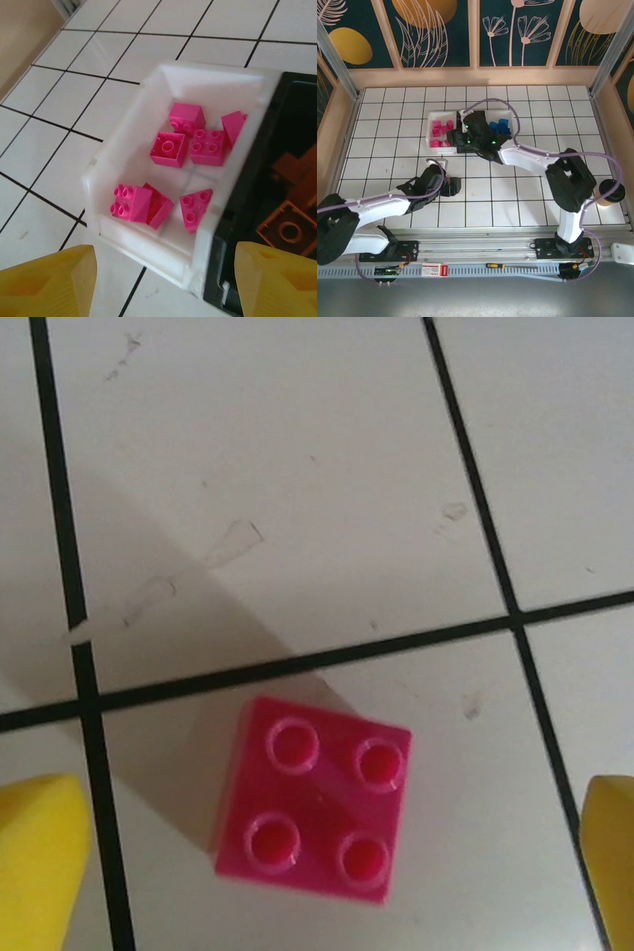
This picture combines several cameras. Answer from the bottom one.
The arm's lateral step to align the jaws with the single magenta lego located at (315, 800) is 0.3 cm to the left.
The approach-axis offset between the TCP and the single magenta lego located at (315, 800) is 1.1 cm.
